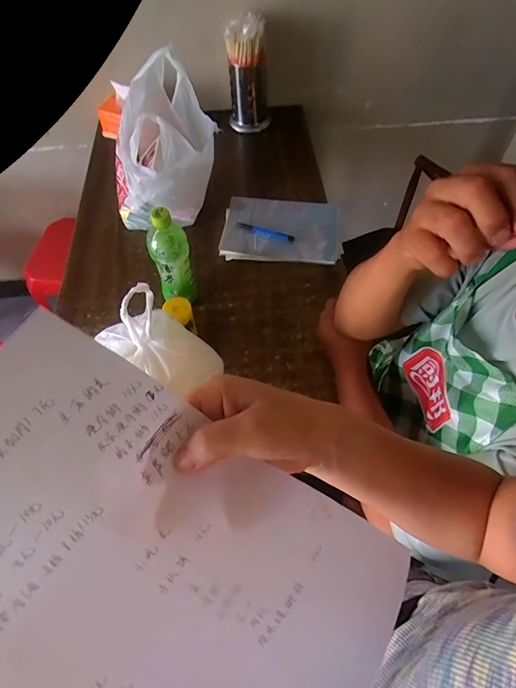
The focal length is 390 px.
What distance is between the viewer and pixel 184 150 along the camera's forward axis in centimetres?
74.5

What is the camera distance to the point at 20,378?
19.9 centimetres

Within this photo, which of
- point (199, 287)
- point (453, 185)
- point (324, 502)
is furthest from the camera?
point (199, 287)

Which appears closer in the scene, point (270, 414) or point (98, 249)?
point (270, 414)

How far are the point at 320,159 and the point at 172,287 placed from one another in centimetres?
102.3

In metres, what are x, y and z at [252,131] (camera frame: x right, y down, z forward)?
(-0.015, -0.596, 1.083)

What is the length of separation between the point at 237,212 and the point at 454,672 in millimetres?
864

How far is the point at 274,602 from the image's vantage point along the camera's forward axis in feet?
0.739

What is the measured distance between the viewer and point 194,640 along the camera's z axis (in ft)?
0.688

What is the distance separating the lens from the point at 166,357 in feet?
1.748

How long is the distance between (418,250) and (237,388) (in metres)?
0.208

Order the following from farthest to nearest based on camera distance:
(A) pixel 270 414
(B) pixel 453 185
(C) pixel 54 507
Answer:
(B) pixel 453 185, (A) pixel 270 414, (C) pixel 54 507

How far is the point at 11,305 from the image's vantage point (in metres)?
1.723

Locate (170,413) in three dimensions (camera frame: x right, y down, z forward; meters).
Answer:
(-0.051, 0.040, 0.226)

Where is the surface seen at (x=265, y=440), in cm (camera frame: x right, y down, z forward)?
(0.4, 5.5, 22.2)

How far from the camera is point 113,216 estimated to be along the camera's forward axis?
90.0 cm

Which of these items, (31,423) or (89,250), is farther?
(89,250)

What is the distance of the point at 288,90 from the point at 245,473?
4.811 ft

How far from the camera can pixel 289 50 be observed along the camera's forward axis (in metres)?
1.239

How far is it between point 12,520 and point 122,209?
80.2 centimetres

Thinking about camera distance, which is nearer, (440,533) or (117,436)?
(117,436)

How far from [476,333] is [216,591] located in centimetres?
44.8

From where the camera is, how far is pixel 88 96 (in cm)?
112.9
